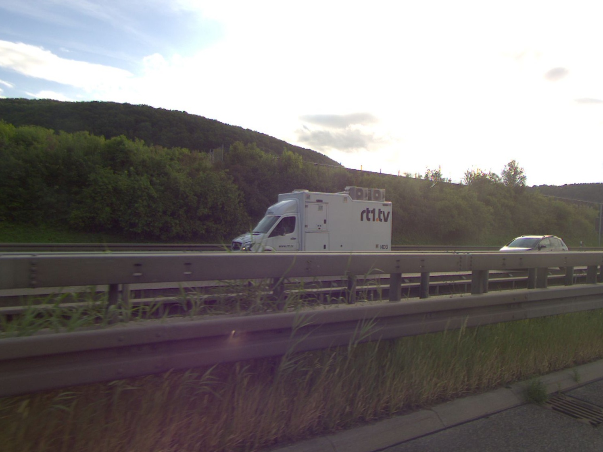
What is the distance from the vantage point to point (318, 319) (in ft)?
10.2

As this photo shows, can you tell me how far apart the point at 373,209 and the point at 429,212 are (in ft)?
62.3

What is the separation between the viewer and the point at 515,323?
463cm

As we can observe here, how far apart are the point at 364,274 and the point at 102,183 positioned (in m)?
21.1

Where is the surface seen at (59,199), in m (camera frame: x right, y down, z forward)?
(-12.67, -1.31, 21.06)

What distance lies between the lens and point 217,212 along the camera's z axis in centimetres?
2426

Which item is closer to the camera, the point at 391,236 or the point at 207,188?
the point at 391,236

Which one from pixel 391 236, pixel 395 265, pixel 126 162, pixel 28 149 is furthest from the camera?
pixel 126 162

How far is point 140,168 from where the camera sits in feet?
78.4

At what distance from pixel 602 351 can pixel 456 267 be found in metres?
2.27

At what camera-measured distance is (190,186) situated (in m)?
23.6

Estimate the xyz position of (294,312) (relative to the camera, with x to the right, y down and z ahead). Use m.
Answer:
(-0.05, 0.59, 2.82)

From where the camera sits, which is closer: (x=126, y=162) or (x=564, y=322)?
(x=564, y=322)

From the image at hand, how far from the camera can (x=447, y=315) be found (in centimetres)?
396

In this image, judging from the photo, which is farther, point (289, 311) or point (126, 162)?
point (126, 162)

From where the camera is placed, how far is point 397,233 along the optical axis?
1852 cm

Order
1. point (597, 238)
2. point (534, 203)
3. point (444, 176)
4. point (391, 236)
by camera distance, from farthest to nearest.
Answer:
1. point (597, 238)
2. point (534, 203)
3. point (444, 176)
4. point (391, 236)

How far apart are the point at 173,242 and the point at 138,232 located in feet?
12.0

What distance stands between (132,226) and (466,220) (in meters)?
28.3

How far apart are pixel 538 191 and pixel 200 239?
47.6 m

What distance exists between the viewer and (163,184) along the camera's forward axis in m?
23.8

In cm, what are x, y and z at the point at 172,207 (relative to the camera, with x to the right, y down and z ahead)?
(-738, -102, 2288)

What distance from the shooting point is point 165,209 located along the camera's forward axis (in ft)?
74.2
